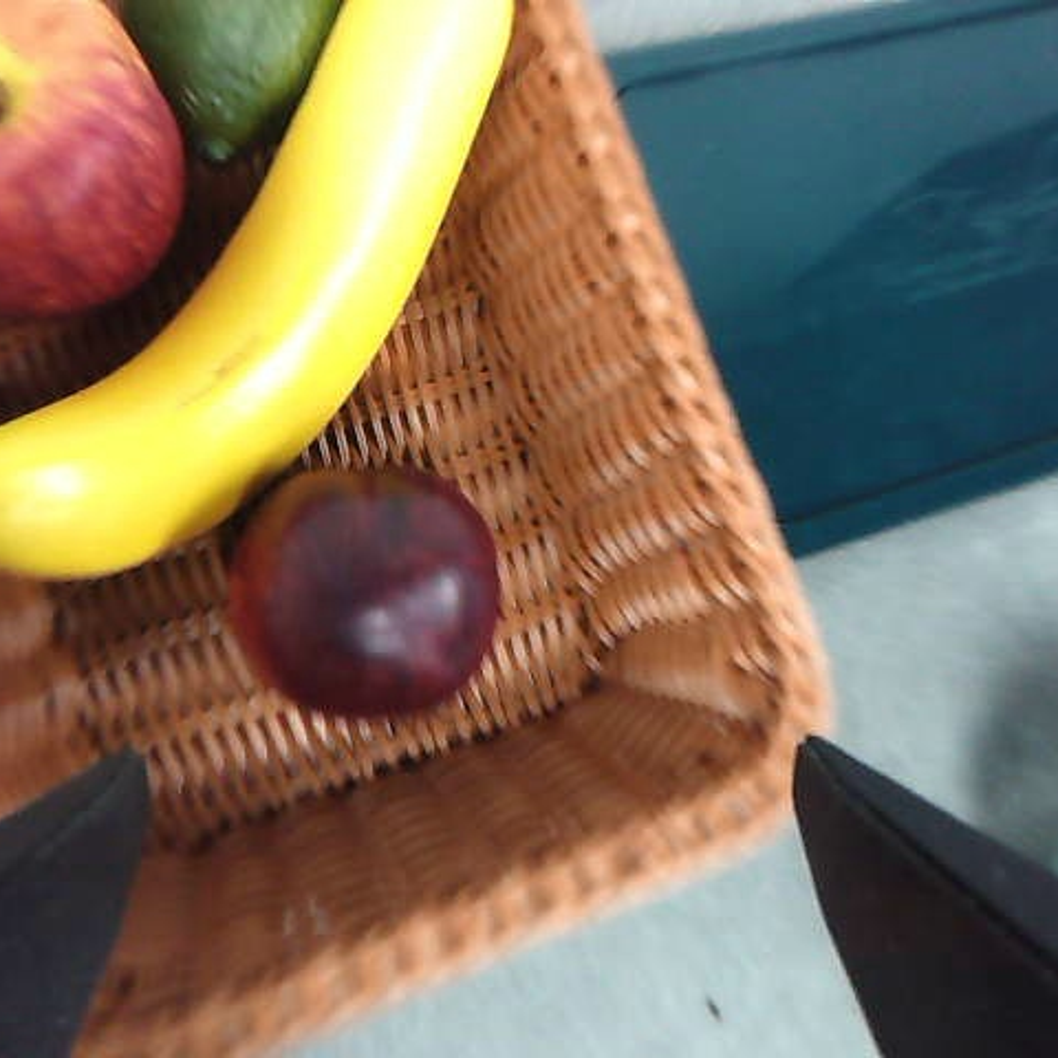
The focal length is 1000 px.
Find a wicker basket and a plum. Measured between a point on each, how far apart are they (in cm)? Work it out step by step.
Wicker basket: at (677, 463), depth: about 23.6 cm
Plum: at (364, 589), depth: about 20.3 cm
Offset across the image: about 7.5 cm
Depth offset = 23.6 - 20.3 = 3.3 cm
Distance = sqrt(offset across the image^2 + depth offset^2) = sqrt(7.5^2 + 3.3^2) = 8.2 cm
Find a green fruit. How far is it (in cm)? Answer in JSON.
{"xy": [230, 56], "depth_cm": 23.5}
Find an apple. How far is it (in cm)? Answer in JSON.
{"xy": [1, 146], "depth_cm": 20.1}
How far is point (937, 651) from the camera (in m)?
0.301
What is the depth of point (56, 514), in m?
0.201
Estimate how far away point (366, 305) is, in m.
0.234
